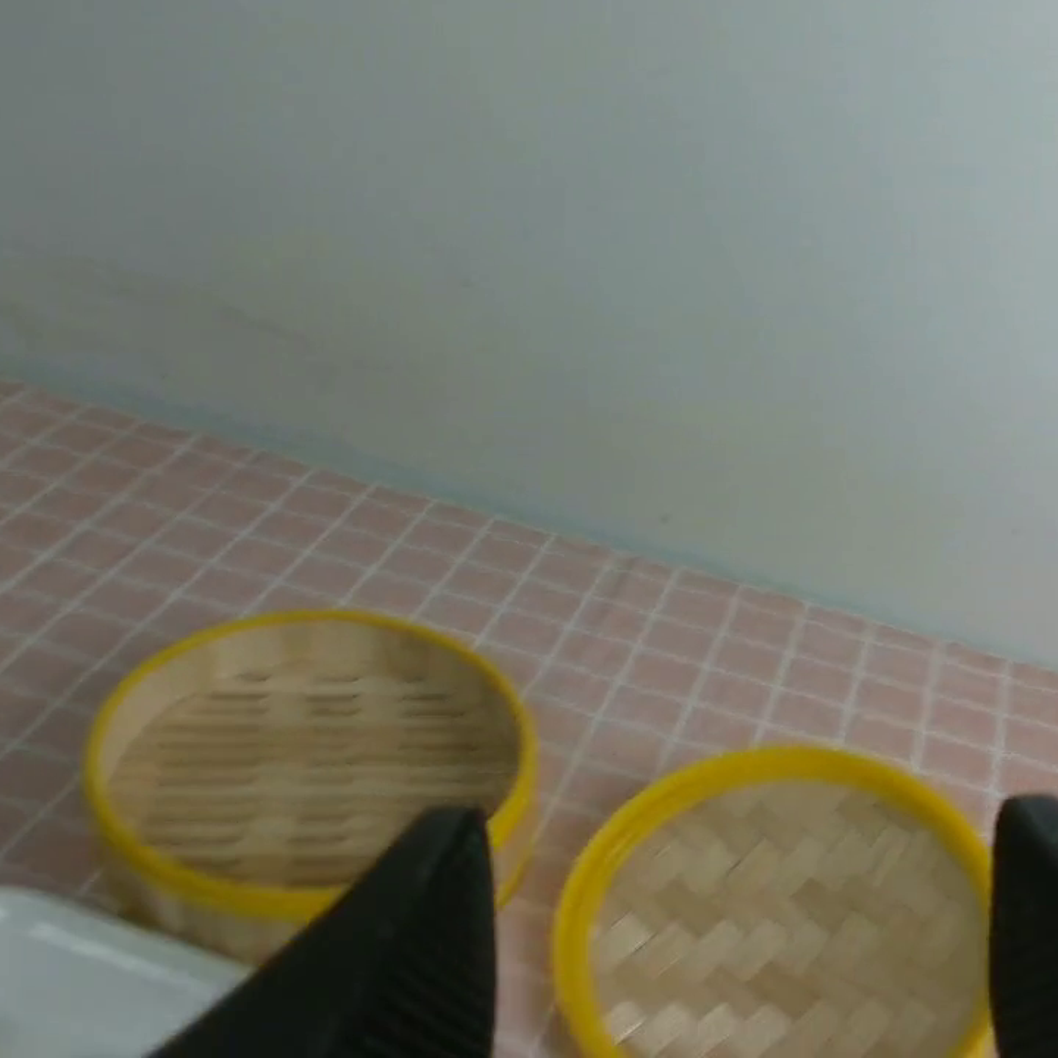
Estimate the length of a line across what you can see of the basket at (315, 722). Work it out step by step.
Actual size ≈ 21.8 cm
Edges: (97, 827), (531, 722)
Size in pixels = sqrt((531 - 97)^2 + (827 - 722)^2) = 447 px
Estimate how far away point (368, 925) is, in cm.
9.2
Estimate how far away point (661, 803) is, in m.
0.717
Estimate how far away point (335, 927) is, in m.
0.092
